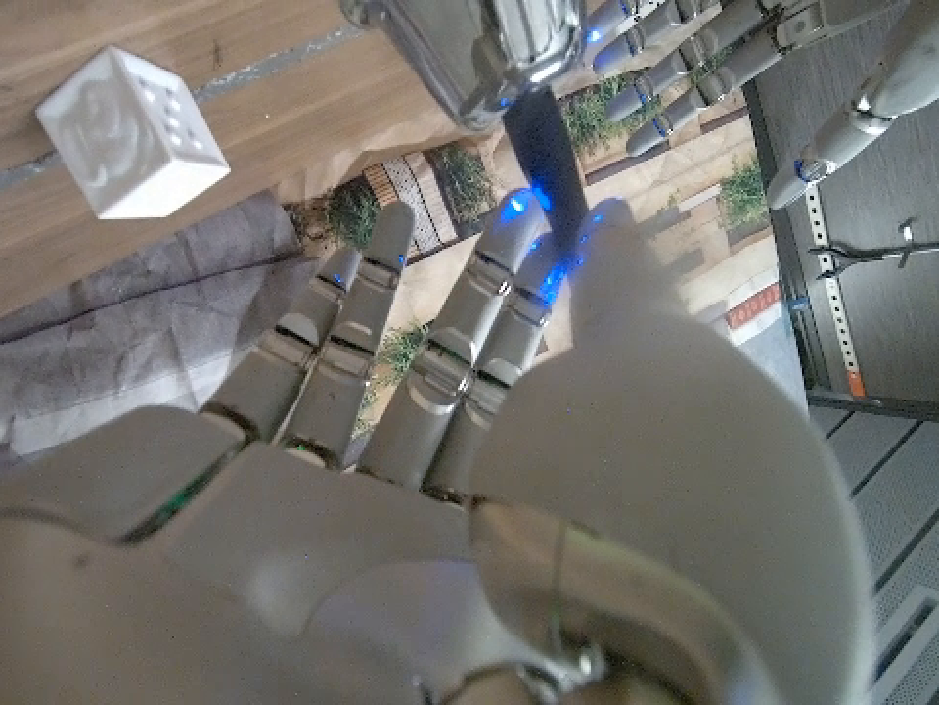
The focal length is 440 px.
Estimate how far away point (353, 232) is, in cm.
54.4
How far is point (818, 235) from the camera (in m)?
1.548
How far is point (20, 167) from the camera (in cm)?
24.2
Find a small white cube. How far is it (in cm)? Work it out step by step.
Location: (122, 120)
Edge pixels: (72, 171), (192, 98)
Apparent size = √((192 − 72)² + (171 − 98)²) = 140 px
Actual size ≈ 7.1 cm
Depth = focal length × actual size / apparent size = 440 × 7.1 / 140 = 22.3 cm
